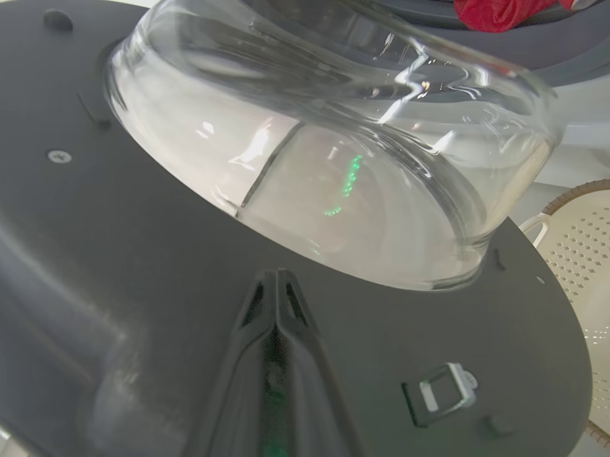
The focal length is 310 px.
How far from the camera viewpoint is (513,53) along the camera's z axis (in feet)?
1.029

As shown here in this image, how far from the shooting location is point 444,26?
332 millimetres

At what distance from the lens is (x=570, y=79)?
0.901ft

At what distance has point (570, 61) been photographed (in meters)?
0.277

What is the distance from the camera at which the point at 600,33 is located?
25.7cm

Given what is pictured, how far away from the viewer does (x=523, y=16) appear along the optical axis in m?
0.302

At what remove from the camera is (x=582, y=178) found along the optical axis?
43.2 centimetres

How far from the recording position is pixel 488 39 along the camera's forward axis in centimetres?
32.6

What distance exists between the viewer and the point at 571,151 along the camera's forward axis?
372 millimetres
